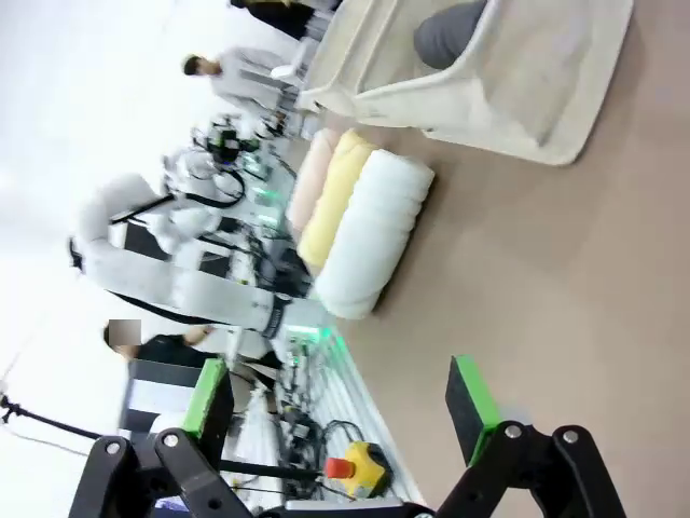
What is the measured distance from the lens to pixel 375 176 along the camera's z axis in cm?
44.5

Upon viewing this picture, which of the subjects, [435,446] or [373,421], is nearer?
[435,446]

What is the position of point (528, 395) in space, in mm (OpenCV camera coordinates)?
(135, 96, 259)

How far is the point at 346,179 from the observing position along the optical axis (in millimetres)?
585

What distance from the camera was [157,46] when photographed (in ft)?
12.239

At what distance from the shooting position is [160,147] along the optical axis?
4.138 m

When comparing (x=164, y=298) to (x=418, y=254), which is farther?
(x=164, y=298)

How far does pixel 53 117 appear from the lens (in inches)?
138.17

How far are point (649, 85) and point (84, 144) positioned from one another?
200.15 inches

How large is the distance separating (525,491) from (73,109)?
5.187 m

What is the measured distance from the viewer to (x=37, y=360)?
9.439ft

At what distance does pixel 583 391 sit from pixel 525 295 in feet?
0.316

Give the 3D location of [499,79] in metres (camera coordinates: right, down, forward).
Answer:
(0.103, -0.127, 0.231)

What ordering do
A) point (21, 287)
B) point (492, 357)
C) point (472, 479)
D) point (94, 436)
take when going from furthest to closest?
point (21, 287) → point (94, 436) → point (492, 357) → point (472, 479)

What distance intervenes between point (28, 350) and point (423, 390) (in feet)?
13.707

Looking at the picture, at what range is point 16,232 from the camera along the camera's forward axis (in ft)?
12.091

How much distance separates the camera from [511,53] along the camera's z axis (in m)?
0.221

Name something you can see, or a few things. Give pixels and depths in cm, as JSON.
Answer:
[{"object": "white towel", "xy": [372, 232], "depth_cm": 44.9}, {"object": "basket", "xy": [486, 75], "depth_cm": 22.6}]
